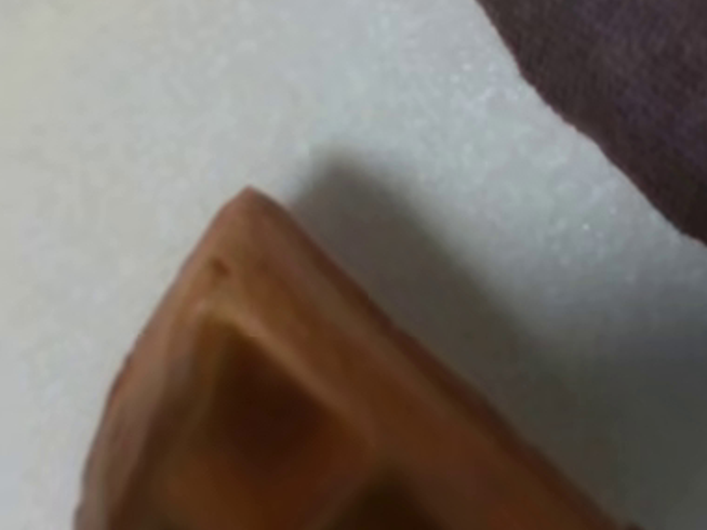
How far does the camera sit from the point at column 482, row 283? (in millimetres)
149 mm.
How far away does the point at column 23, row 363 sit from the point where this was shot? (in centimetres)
15.1 cm.
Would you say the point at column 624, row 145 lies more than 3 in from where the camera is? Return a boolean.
True
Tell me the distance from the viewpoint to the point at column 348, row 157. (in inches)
5.8 in.
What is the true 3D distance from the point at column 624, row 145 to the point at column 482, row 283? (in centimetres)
3.0 cm.
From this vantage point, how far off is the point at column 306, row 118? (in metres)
0.146 m.
